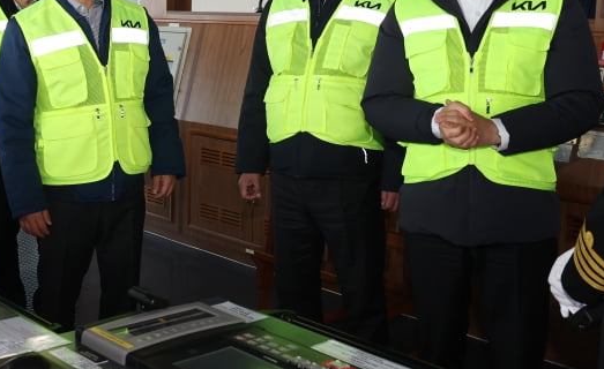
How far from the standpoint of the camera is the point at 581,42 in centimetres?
220

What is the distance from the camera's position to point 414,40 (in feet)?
7.47

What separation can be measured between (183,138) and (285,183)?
2121 millimetres

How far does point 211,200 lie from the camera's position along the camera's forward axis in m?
4.80

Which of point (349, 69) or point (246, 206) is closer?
point (349, 69)

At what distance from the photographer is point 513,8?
2168 millimetres

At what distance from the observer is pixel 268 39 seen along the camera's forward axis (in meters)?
3.04

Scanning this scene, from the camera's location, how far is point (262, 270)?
407cm

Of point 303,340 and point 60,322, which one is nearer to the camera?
point 303,340

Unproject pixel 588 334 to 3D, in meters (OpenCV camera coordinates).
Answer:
(1.05, 0.55, 3.22)

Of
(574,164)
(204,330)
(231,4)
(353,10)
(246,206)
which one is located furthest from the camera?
(231,4)

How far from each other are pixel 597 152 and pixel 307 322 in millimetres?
2367

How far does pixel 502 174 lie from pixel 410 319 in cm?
175

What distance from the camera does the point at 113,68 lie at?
2.58m

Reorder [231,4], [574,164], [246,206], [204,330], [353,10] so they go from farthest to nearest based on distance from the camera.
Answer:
[231,4] > [246,206] > [574,164] > [353,10] > [204,330]

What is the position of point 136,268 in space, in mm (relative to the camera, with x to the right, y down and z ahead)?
(-564, 283, 2817)

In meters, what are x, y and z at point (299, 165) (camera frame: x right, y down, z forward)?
(-0.01, -0.07, 2.88)

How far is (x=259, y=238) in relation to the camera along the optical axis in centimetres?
457

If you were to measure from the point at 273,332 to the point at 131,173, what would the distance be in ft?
4.49

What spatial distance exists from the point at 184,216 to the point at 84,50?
8.31ft

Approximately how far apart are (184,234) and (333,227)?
225cm

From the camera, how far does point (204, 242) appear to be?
16.0 feet

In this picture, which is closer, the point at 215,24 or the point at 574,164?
the point at 574,164
